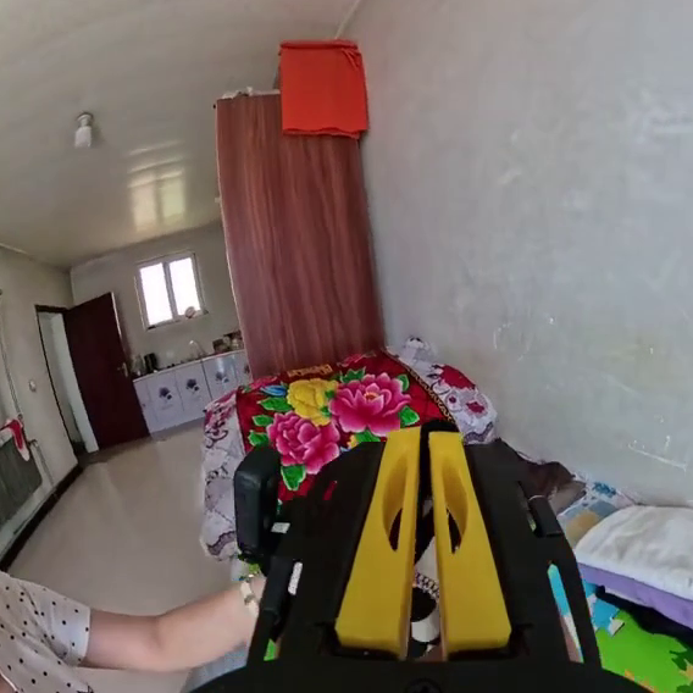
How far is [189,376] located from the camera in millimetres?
5494

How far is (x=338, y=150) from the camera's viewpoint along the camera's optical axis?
1.893 metres

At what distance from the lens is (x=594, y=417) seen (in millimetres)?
857

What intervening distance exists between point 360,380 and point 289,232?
939 mm

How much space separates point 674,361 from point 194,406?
6.038m

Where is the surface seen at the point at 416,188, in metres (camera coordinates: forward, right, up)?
(1.555, 0.294, 0.752)

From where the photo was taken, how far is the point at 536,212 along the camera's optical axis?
972 mm

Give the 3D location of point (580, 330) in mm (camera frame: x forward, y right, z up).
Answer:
(885, 687, 83)

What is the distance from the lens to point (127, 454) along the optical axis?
4.660 meters

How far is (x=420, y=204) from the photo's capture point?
5.103ft

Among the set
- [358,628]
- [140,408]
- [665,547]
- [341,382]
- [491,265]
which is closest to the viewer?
[358,628]

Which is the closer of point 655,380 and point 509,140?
point 655,380

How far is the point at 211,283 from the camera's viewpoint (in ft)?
19.430

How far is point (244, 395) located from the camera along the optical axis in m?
1.451

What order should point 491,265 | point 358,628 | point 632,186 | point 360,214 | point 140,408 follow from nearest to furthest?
point 358,628 < point 632,186 < point 491,265 < point 360,214 < point 140,408

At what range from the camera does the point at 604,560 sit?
1.596 feet

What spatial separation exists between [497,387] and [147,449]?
5087mm

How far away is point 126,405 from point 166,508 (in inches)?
119.30

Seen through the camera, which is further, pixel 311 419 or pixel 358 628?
pixel 311 419

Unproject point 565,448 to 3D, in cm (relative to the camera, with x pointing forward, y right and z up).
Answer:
(97.4, 74.3, -32.1)

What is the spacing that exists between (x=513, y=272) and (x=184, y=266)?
5910 millimetres

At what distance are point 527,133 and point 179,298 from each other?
6.003 m

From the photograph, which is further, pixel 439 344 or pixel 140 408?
pixel 140 408
